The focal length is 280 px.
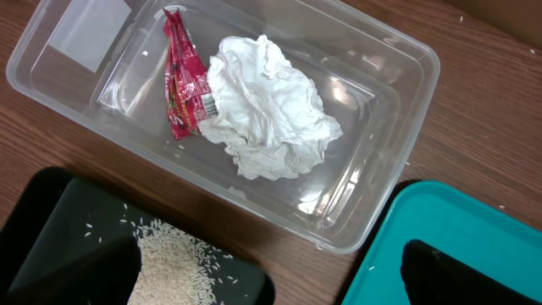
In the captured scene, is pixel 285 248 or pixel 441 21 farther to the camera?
pixel 441 21

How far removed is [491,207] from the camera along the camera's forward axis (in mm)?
306

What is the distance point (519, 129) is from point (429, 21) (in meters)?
0.171

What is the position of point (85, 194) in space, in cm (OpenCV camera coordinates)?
(-21.2, 4.7, 31.1)

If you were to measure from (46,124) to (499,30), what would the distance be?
56.8 cm

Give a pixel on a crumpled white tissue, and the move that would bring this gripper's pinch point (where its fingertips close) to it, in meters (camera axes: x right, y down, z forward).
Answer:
(267,105), offset (-0.004, -0.085, 0.196)

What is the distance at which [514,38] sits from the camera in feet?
1.125

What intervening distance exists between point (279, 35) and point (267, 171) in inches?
6.52

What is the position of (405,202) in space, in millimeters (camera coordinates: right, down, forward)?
(154, 56, 316)

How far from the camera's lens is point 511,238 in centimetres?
31.4

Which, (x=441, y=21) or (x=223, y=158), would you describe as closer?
(x=223, y=158)

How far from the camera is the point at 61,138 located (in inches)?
12.64

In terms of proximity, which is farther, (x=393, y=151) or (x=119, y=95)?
(x=119, y=95)

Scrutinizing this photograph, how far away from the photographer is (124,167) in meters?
0.319

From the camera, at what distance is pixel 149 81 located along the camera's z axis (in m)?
0.323

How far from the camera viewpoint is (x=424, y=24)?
344 millimetres

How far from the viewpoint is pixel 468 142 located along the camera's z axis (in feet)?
1.079

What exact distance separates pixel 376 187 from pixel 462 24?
271 millimetres

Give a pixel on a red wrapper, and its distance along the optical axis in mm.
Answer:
[179, 77], 300 mm

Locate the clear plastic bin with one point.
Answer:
(381, 127)
